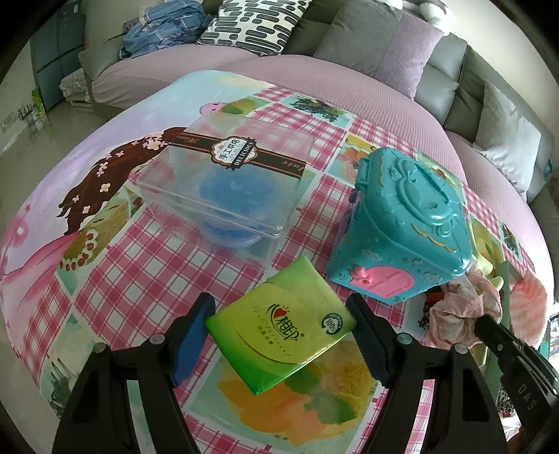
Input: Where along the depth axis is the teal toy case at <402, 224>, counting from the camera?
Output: 86 mm.
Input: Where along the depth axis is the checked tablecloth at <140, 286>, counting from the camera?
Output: 132 mm.
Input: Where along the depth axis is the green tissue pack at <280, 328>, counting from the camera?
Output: 94 mm.
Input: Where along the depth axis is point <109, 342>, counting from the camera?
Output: 105 mm.
